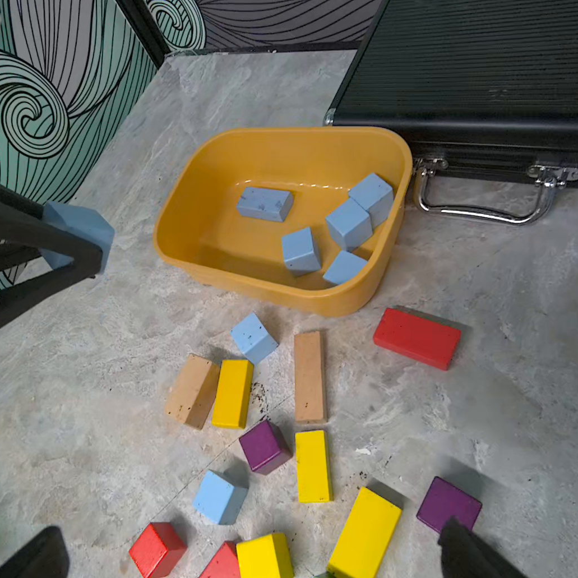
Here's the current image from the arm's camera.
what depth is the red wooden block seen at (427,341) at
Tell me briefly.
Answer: About 30.0 cm.
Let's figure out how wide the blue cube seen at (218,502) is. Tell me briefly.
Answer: Maybe 3.7 cm.
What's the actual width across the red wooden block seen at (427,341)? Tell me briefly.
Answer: About 3.2 cm across.
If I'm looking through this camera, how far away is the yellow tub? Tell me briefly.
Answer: Depth: 40.1 cm.
